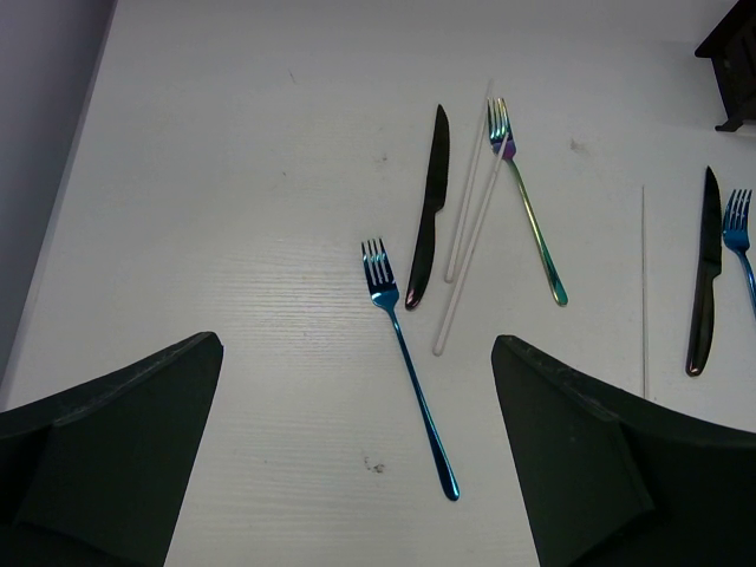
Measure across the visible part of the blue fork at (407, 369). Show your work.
Actual size ≈ 21.5 cm
Edge pixels: (368, 241), (446, 496)
Size in pixels = sqrt((446 - 368)^2 + (496 - 241)^2) = 267 px
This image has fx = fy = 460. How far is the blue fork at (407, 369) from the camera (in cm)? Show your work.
Distance from the camera = focal length * actual size / size in pixels = 460 * 21.5 / 267 = 37.0 cm
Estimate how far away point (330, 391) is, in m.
0.364
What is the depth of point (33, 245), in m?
0.403
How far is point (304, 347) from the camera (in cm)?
37.4
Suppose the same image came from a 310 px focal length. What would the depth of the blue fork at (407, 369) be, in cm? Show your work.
Distance from the camera = focal length * actual size / size in pixels = 310 * 21.5 / 267 = 25.0 cm
